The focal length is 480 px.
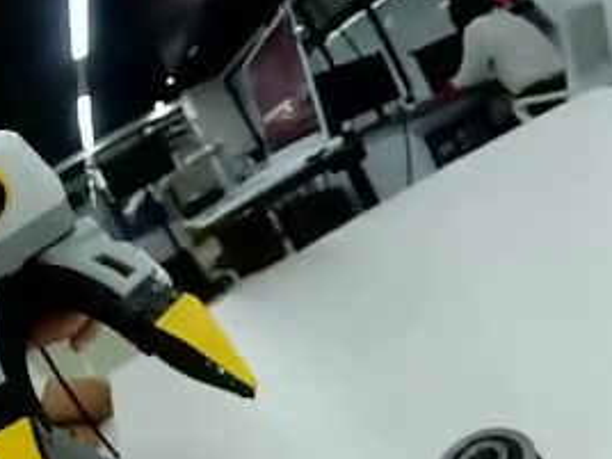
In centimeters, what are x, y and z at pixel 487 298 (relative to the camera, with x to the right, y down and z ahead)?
(12.8, 4.5, 32.1)

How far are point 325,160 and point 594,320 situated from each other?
563 millimetres

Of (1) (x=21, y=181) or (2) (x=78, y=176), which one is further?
(2) (x=78, y=176)

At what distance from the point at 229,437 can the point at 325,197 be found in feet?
7.363

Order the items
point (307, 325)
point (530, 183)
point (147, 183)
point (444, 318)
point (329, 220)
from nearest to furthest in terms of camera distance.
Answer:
1. point (444, 318)
2. point (307, 325)
3. point (530, 183)
4. point (329, 220)
5. point (147, 183)

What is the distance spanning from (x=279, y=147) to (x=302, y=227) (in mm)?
1762

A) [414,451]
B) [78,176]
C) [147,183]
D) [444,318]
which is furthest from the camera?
[78,176]

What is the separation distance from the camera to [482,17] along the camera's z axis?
1865 mm

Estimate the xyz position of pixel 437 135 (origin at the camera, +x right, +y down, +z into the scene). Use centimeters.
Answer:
(55.9, -41.6, 200.6)

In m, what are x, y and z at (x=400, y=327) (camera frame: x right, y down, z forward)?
(0.069, 0.070, 0.338)

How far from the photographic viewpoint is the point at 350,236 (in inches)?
25.14

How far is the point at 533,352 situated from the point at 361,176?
0.645 m

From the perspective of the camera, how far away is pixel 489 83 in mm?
1962

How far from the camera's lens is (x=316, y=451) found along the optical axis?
0.245 meters

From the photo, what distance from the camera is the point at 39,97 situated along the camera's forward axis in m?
3.560

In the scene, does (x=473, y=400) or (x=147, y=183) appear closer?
(x=473, y=400)

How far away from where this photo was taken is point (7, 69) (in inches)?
115.93

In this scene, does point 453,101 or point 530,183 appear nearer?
point 530,183

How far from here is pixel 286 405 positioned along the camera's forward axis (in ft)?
1.009

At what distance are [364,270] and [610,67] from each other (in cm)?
192.3

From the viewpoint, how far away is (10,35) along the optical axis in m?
2.616

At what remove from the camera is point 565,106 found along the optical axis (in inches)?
35.30

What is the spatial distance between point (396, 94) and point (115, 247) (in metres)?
2.670
